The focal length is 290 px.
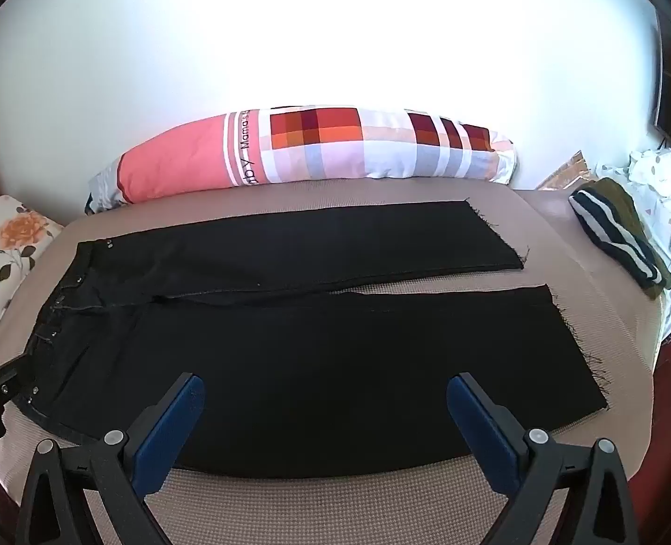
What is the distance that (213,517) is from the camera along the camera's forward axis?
0.465 feet

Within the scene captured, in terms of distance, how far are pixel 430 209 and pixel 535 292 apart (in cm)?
22.3

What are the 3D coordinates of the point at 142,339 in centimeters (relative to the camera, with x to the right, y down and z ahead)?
(-21.4, 7.1, 26.3)

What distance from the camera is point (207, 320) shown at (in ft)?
0.935

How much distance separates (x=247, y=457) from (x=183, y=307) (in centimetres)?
18.8

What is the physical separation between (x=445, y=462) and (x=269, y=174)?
0.531 meters

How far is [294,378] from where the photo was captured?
237mm

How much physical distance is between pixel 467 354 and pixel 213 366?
0.242 m

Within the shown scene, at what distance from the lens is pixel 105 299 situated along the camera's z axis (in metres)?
0.300

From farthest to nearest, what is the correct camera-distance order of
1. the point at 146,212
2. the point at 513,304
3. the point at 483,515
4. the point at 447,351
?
the point at 146,212
the point at 513,304
the point at 447,351
the point at 483,515

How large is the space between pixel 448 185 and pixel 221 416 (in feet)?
1.861

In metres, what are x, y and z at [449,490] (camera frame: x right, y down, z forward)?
(0.087, 0.159, 0.157)

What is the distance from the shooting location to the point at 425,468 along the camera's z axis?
17.4cm

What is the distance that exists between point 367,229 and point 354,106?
0.972ft

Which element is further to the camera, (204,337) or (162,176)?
(162,176)

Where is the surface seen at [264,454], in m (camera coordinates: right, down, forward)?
(-0.053, 0.138, 0.184)

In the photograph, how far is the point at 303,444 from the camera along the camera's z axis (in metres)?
0.192

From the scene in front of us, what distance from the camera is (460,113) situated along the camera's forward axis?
547 millimetres

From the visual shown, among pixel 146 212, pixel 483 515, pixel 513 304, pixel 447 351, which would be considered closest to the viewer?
pixel 483 515

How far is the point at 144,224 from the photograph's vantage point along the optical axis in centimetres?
47.6

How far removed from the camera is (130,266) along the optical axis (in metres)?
0.350

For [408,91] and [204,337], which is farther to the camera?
[408,91]

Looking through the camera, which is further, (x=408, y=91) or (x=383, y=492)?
(x=408, y=91)
